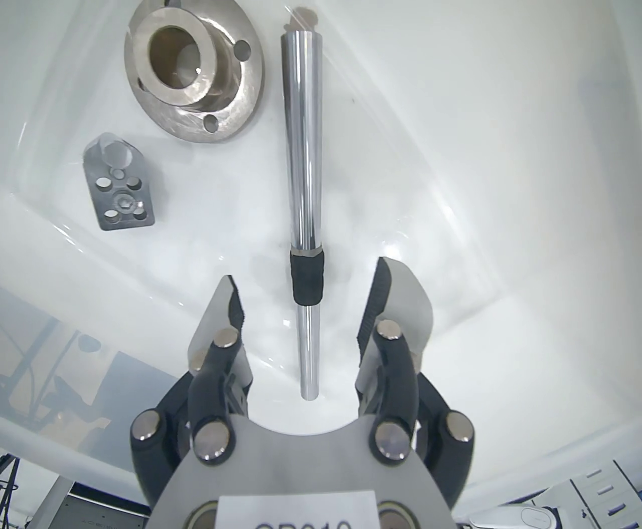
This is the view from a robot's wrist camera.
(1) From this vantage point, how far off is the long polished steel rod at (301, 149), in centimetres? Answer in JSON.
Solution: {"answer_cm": 11.1}
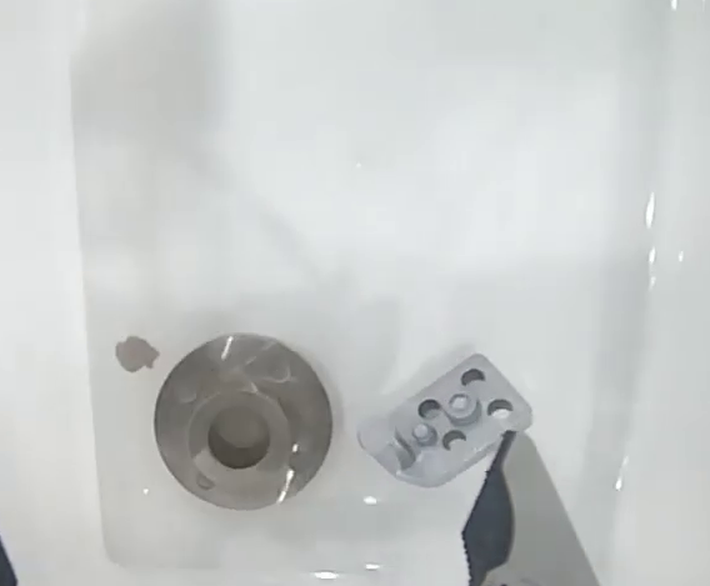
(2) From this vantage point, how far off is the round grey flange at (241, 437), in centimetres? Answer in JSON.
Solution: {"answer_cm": 18.2}
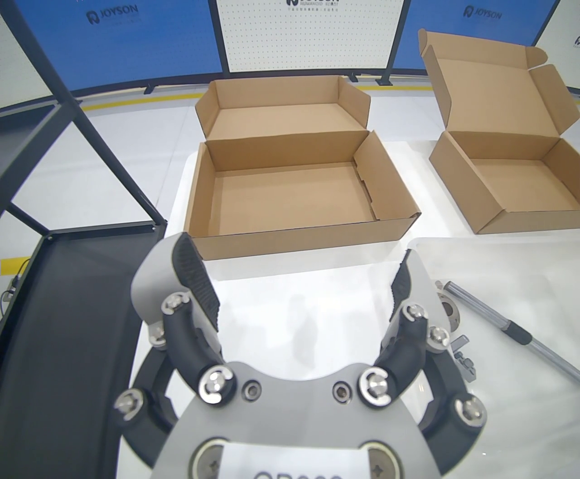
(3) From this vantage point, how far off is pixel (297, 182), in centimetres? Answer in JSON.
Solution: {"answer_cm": 41.5}
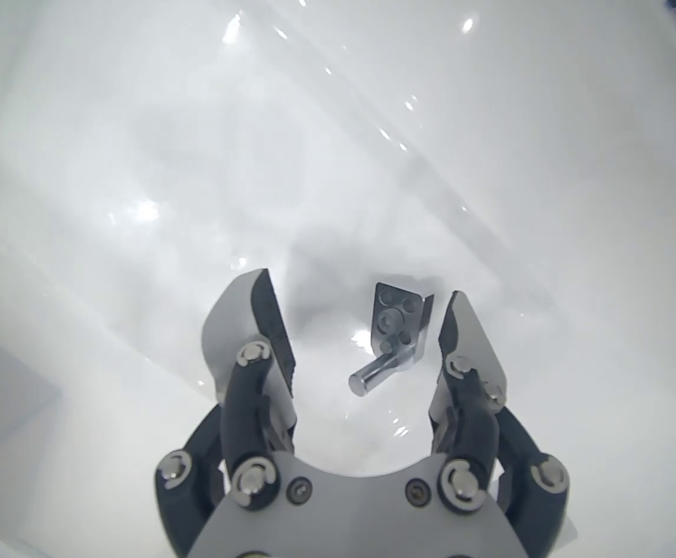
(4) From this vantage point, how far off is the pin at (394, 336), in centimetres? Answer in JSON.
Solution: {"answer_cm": 13.2}
